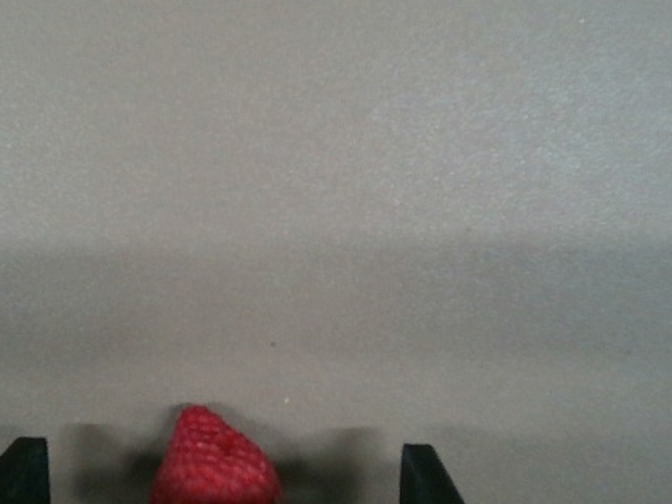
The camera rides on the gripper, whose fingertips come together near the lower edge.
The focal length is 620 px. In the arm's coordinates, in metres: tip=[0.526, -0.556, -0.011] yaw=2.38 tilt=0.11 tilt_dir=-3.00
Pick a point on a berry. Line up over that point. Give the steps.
Berry: pixel (213, 488)
Where the gripper would land: (225, 479)
Error right in the picture ≈ -0.003 m
Error up in the picture ≈ 0.009 m
Picture right, in the arm's axes = (cos(yaw), sin(yaw)) = (cos(2.38), sin(2.38)) = (-0.724, 0.690)
Picture up, in the arm's axes = (-sin(yaw), cos(yaw)) = (-0.690, -0.724)
Move = error right × picture right + error up × picture up = -0.003 × (-0.724, 0.690) + 0.009 × (-0.690, -0.724) = (-0.004, -0.009) m
Goal = tip + move = (0.526, -0.556) + (-0.004, -0.009) = (0.522, -0.565) m
Length of the move = √((-0.004)² + (-0.009)²) = 0.010 m
Already lined up (within 0.02 m)? 0.010 < 0.02, so yes
